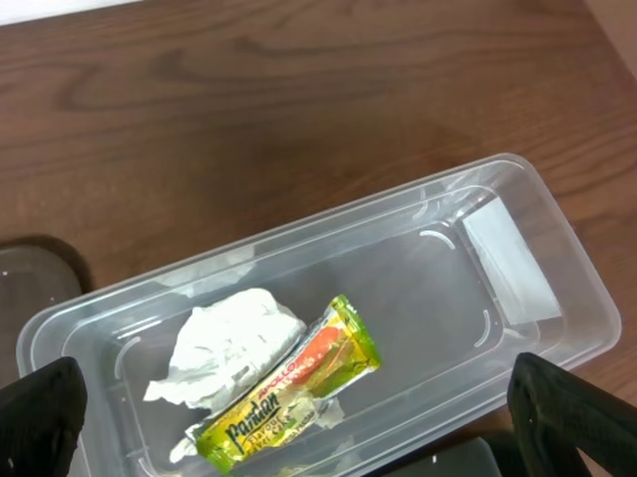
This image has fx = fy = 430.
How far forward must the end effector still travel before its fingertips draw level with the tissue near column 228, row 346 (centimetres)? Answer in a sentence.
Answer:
Depth-wise, along the approach, the tissue near column 228, row 346 lies in front of the fingers by 16.3 centimetres.
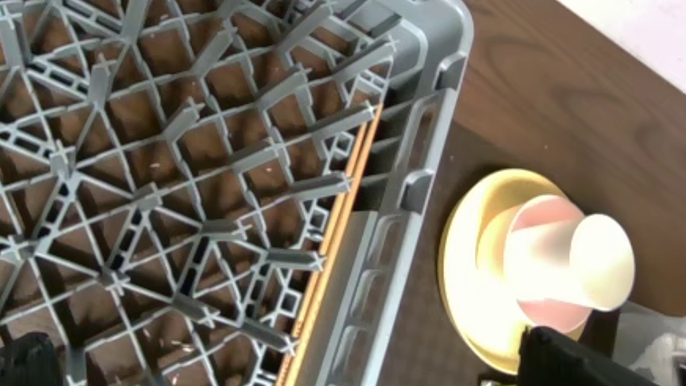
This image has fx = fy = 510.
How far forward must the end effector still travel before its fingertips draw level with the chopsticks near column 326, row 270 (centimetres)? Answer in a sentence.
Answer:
Depth-wise, along the approach, the chopsticks near column 326, row 270 lies in front of the fingers by 24.4 centimetres.
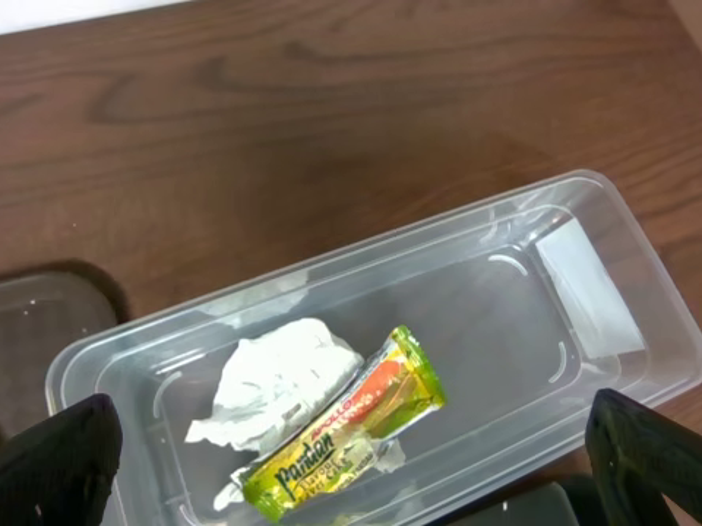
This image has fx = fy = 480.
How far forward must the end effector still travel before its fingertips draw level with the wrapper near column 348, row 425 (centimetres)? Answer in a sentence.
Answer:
Depth-wise, along the approach, the wrapper near column 348, row 425 lies in front of the fingers by 14.3 centimetres.
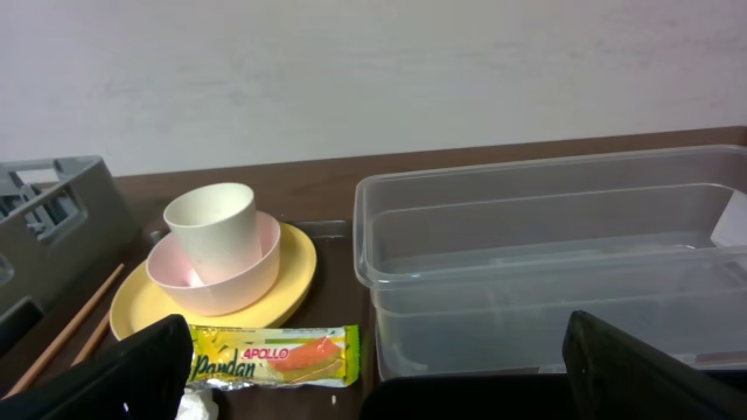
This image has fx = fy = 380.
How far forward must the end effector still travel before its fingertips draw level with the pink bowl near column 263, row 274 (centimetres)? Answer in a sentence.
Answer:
Depth-wise, along the approach, the pink bowl near column 263, row 274 lies in front of the fingers by 20.0 centimetres.
